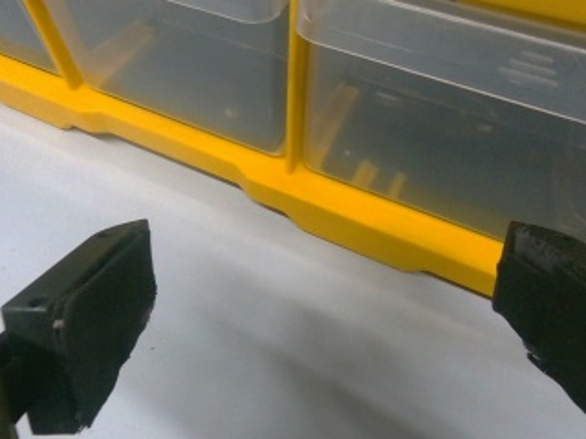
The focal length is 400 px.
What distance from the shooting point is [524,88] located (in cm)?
9.3

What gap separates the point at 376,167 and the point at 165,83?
0.093m

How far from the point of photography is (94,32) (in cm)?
15.9

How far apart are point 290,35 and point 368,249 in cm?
9.0

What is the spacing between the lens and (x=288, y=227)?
181mm

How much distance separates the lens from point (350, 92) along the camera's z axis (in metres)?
0.126

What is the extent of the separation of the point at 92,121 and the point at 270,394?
15.2 centimetres

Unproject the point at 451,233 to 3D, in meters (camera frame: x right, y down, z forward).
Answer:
(0.060, 0.005, 0.152)

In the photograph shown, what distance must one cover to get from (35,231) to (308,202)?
0.125 metres

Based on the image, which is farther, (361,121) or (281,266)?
(281,266)

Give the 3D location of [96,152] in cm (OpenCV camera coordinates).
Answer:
(-10.3, -3.5, 20.4)

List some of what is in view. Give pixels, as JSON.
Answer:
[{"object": "clear bottom drawer", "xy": [482, 156]}]

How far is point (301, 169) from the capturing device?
0.548 ft

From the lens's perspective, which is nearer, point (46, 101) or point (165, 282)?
point (165, 282)

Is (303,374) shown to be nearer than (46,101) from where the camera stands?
Yes

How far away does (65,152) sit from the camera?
0.204 m

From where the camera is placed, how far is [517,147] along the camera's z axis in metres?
0.115

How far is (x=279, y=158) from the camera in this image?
0.558 ft
